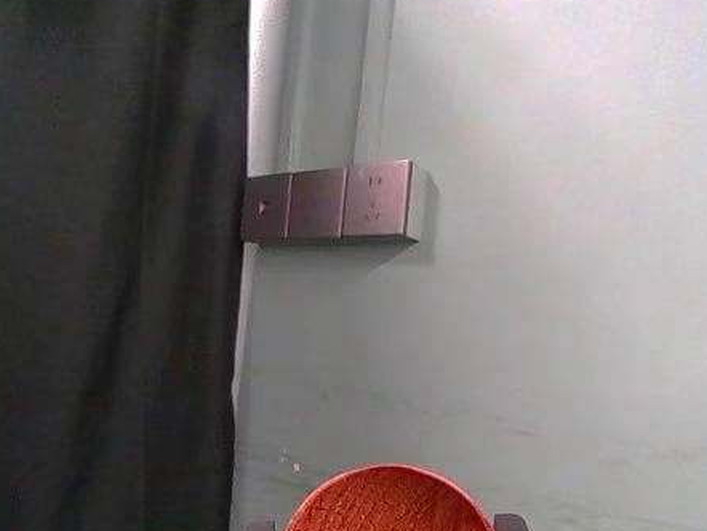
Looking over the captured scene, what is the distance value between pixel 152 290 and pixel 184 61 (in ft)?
1.029

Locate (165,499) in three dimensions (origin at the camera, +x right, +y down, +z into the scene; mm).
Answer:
(-249, 311, 810)

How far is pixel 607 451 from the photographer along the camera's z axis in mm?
588

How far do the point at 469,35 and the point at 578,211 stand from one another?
24.9cm

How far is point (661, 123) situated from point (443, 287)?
26.8 centimetres

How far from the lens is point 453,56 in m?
0.748

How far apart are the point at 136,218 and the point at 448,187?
1.322 feet

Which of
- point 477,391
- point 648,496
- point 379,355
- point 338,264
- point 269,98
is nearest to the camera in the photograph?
point 648,496

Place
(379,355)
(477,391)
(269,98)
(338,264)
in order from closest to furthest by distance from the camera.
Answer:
(477,391), (379,355), (338,264), (269,98)

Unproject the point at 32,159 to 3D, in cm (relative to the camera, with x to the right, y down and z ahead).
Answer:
(-37.7, -12.5, 74.1)

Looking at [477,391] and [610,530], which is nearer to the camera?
[610,530]

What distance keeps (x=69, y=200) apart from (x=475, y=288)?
1.623 ft

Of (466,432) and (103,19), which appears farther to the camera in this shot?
(103,19)

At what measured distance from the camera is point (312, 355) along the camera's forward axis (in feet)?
2.647

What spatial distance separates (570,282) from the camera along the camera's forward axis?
0.633m

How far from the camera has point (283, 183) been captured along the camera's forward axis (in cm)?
82.6

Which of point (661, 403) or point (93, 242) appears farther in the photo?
point (93, 242)

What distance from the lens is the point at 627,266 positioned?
0.604 meters

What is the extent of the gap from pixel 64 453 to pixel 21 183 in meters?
0.329

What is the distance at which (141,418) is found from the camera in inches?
31.56

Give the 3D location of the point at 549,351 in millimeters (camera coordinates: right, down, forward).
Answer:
(198, 87, 634)

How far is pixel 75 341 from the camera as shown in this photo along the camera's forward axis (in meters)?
0.758

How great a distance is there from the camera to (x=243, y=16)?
90.8 cm
